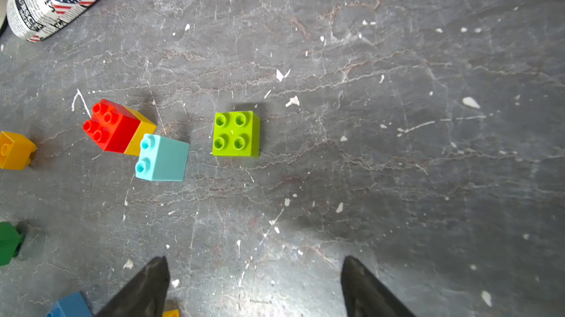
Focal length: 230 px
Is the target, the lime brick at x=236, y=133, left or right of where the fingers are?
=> Left.
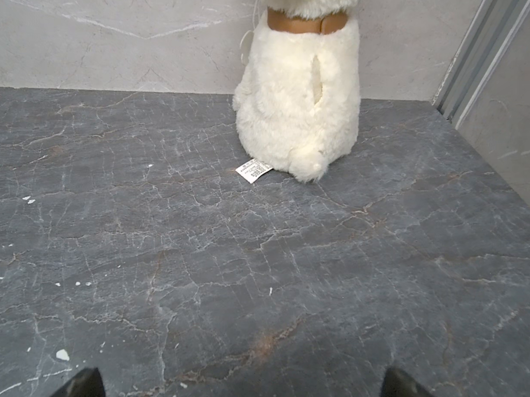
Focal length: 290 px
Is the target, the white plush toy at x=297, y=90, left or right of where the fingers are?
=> Right.
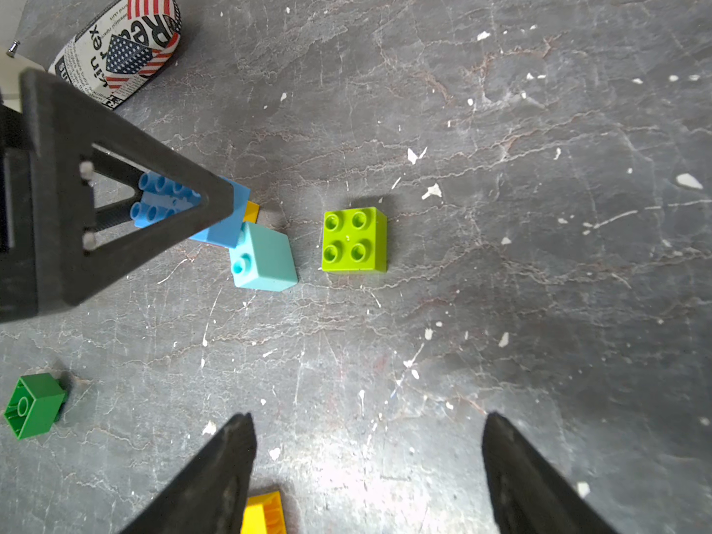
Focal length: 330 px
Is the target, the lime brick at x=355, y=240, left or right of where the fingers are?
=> Left.
